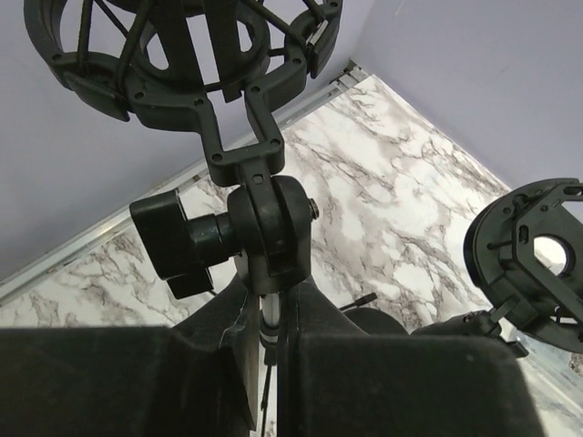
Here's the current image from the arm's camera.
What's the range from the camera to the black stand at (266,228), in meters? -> 0.097 meters
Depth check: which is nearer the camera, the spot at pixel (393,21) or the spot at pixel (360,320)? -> The spot at pixel (360,320)
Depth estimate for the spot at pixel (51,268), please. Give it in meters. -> 0.351 meters
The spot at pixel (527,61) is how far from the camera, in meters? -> 0.453 meters
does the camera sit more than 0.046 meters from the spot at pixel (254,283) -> Yes
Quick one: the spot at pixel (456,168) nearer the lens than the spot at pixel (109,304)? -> No
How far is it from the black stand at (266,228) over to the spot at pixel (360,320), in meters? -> 0.311 meters
